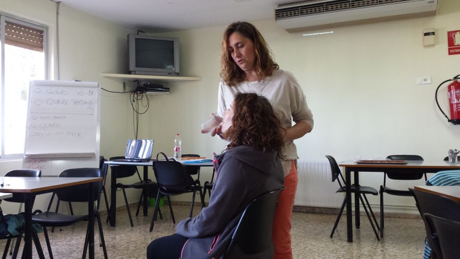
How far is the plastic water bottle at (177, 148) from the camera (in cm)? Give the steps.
Edge pixels: (177, 133), (177, 161)
Actual span ≈ 32.6 cm
Span in pixels = 161 - 133 = 28 px
Focal length ≈ 360 px
Depth = focal length · actual span / span in pixels = 360 · 32.6 / 28 = 419.1 cm
